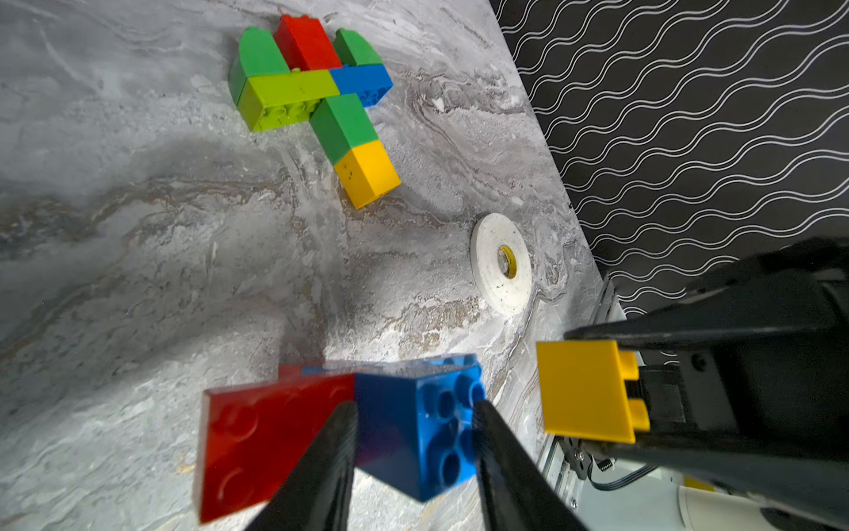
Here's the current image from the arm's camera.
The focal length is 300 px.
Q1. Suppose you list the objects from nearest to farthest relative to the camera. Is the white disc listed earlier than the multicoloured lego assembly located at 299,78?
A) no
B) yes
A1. A) no

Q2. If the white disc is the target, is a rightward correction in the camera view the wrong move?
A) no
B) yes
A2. A) no

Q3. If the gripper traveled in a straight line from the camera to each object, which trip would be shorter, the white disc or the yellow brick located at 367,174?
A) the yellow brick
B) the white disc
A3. A) the yellow brick

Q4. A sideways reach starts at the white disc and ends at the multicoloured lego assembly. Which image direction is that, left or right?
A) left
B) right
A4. A) left

